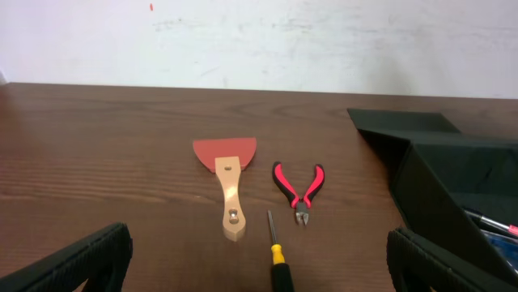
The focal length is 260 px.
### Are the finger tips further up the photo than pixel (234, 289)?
Yes

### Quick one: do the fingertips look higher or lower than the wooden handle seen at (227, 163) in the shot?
Lower

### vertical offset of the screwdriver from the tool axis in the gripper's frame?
13.9 cm down

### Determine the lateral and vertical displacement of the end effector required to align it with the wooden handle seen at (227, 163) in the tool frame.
4.6 cm left, 11.0 cm down

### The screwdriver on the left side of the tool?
No

